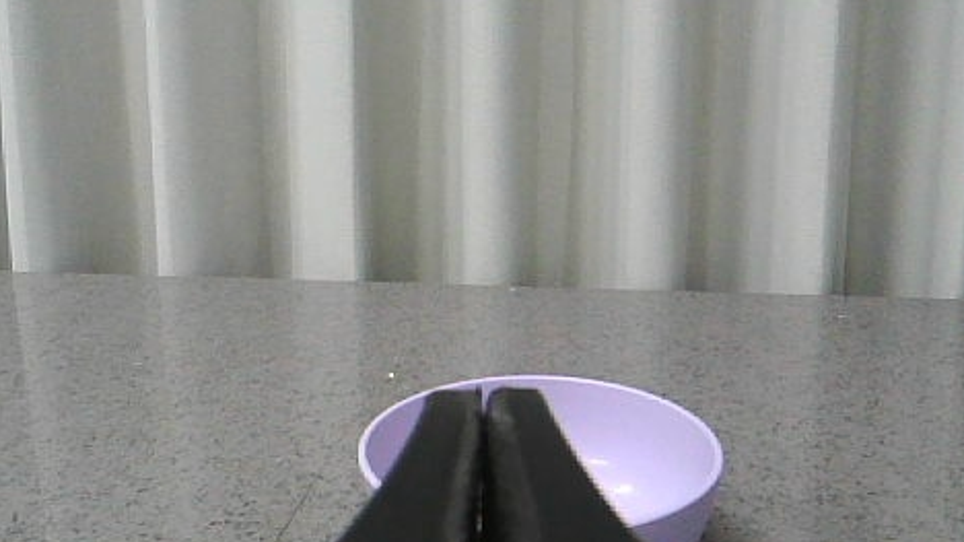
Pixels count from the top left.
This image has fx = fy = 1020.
Does the TCP fall short of the lavender bowl after 100 millimeters along its heading? True or false?
Answer:
True.
How far do the fingertips need to slide left or right to match up with the lavender bowl? Reply in plain English.
Answer:
About 68 millimeters right.
